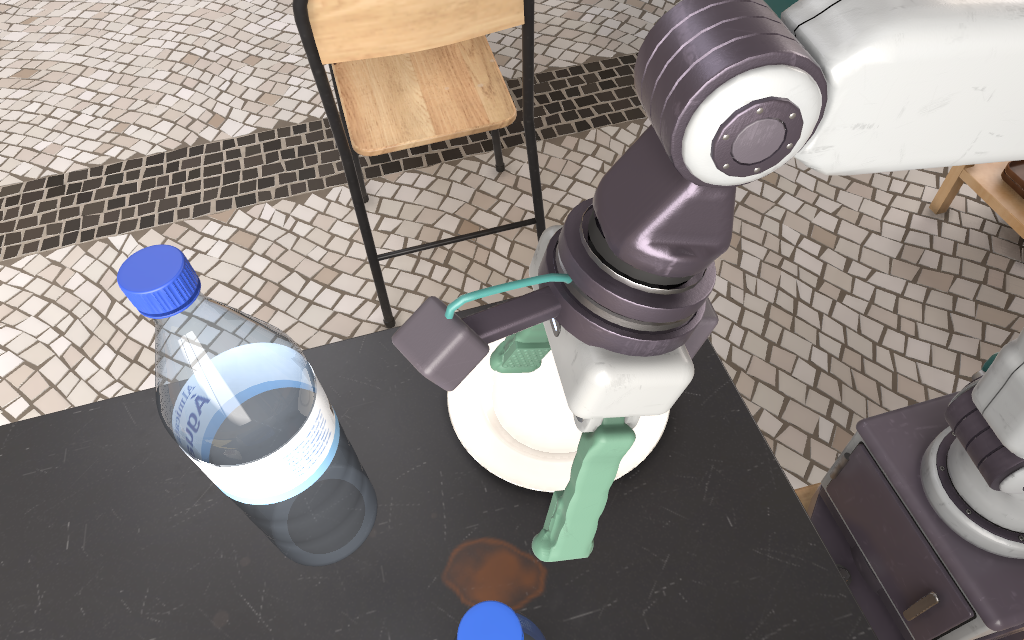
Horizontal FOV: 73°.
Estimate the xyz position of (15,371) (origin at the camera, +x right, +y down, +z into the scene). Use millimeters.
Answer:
(-1164, 121, 1611)

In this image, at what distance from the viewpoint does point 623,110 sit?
208.2 centimetres

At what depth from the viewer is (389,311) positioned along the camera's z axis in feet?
5.220

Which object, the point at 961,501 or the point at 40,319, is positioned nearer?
the point at 961,501

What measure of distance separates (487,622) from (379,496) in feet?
0.870

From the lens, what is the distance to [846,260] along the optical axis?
167.5cm

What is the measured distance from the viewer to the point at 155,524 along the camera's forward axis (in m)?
0.577

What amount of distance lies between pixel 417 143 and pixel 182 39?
1.671 m

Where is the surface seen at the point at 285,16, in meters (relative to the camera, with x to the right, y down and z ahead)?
(-0.835, -1.119, 2.534)

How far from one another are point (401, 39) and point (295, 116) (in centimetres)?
118.5

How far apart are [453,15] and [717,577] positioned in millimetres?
921

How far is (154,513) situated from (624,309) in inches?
19.94

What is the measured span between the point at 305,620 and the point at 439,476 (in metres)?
0.149

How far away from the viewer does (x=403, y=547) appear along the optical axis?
55.3 centimetres

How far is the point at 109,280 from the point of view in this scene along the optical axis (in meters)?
1.772

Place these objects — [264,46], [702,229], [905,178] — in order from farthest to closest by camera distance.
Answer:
[264,46] > [905,178] > [702,229]

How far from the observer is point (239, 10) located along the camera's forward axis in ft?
8.465

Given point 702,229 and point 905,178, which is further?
point 905,178

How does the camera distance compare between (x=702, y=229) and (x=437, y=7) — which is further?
(x=437, y=7)

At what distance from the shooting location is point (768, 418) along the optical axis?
142.6 cm

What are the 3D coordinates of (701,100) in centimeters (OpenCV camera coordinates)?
(5.4, -6.3, 19.7)

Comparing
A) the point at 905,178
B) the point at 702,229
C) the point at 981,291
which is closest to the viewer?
the point at 702,229

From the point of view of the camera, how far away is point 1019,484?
0.490 metres
